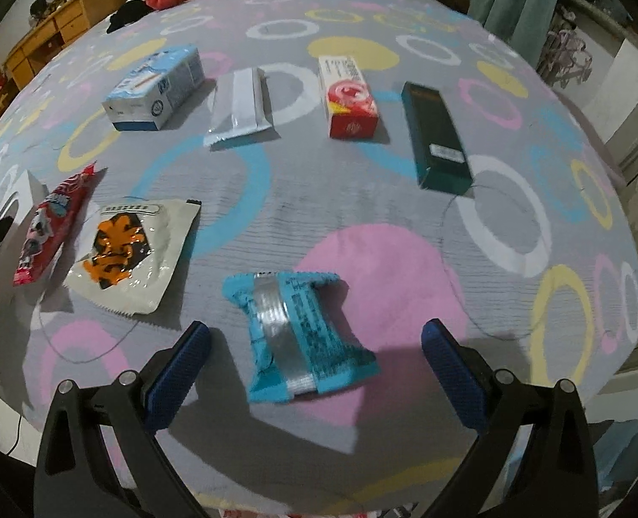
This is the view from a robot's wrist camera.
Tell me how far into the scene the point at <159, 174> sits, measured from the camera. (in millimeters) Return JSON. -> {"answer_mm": 148}
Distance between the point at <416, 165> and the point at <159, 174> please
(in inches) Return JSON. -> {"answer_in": 7.0}
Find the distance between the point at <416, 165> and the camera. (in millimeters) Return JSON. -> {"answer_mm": 162}
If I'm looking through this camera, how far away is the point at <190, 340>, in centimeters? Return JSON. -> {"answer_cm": 9.2}
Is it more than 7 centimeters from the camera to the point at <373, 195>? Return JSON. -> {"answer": true}
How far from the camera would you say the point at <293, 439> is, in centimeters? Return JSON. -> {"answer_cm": 9.7}
